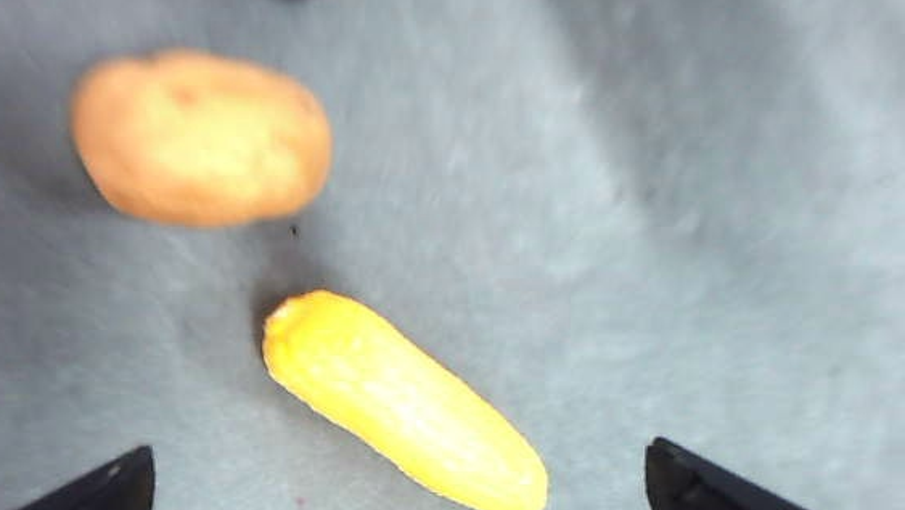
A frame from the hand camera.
Q: Up or down in the image to point at the potato at (x=192, y=139)?
A: Up
Q: In 3D, how far are the fingertips from the yellow corn cob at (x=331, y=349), in centimeters?
A: 12.5 cm
Q: Checking: how far is the potato at (x=192, y=139) from my camera right now, in centimeters?
A: 24.4 cm
Q: Camera view: the potato at (x=192, y=139) left or right of the gripper?
A: Left
